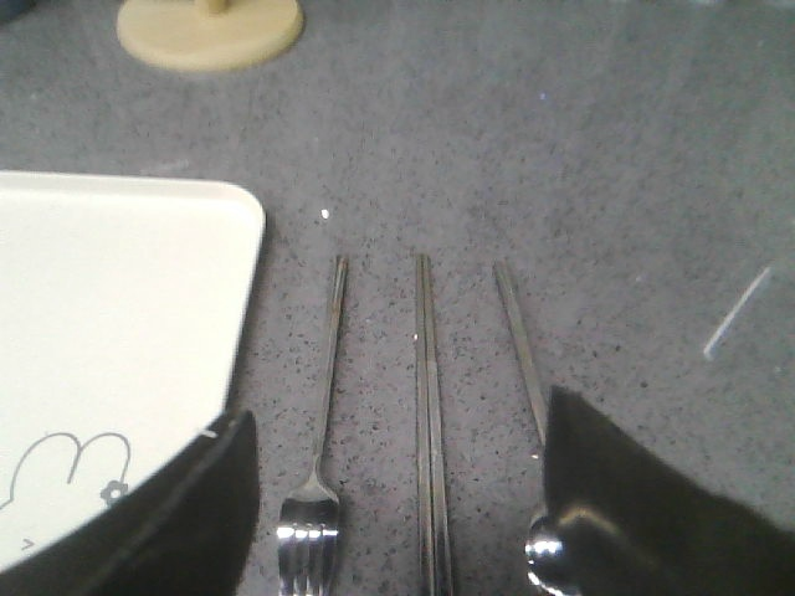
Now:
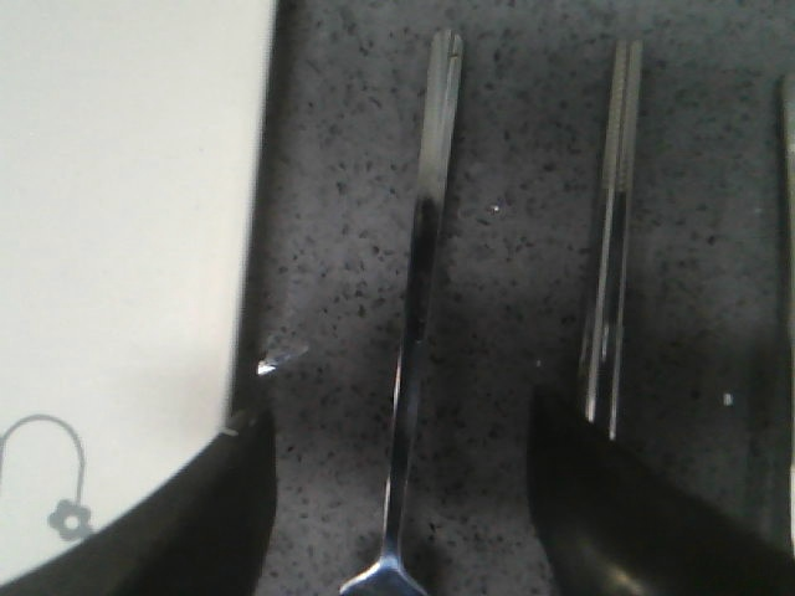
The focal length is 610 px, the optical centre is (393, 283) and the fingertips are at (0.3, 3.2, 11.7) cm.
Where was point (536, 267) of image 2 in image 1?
[390, 345]
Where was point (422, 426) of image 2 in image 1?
[334, 426]
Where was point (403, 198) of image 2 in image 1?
[320, 319]
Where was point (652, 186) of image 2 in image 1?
[443, 308]
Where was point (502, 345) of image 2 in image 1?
[376, 381]
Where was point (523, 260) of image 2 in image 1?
[383, 342]
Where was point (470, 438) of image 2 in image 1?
[361, 430]
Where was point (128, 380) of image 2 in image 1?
[164, 411]
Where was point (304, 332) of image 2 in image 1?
[266, 382]
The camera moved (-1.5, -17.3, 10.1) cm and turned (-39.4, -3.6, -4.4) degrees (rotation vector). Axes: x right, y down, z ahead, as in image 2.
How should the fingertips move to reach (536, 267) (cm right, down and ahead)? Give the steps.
Same point in image 1: (390, 345)
Lens distortion: small
Without the rotation = (390, 345) rotated by (39.4, 3.6, 4.4) degrees = (446, -121)
Disparity in y = -121 − 267 = -388 px
Pixels from centre = -121 − 283 = -404 px
Depth = (focal length × move down − pixels from centre × move ahead) / disparity = (610 × (-17.3) − (-404) × 10.1) / (-388) = (-10553 − (-4080.4)) / (-388) = -6472.6 / (-388) = 16.7 cm
Right of the camera = (x − centre x) × depth / focal length = (536 − 393) × 16.7 / 610 = 3.9 cm
Down from the camera = (y − centre y) × depth / focal length = (267 − 283) × 16.7 / 610 = -0.4 cm
Offset = (right, down, depth) − fingertips = (3.9, -0.4, 16.7) − (0.3, 3.2, 11.7) = (3.6, -3.6, 5.0) cm
Between the fingers? no
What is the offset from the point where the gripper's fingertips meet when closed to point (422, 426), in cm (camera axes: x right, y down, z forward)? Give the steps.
Same point in image 1: (334, 426)
Lens distortion: small
Without the rotation = (334, 426) rotated by (39.4, 3.6, 4.4) degrees = (377, -21)
Disparity in y = -21 − 426 = -447 px
Pixels from centre = -21 − 283 = -304 px
Depth = (focal length × move down − pixels from centre × move ahead) / disparity = (610 × (-17.3) − (-304) × 10.1) / (-447) = (-10553 − (-3070.4)) / (-447) = -7482.6 / (-447) = 16.7 cm
Right of the camera = (x − centre x) × depth / focal length = (422 − 393) × 16.7 / 610 = 0.8 cm
Down from the camera = (y − centre y) × depth / focal length = (426 − 283) × 16.7 / 610 = 3.9 cm
Offset = (right, down, depth) − fingertips = (0.8, 3.9, 16.7) − (0.3, 3.2, 11.7) = (0.5, 0.7, 5.0) cm
Between the fingers? no
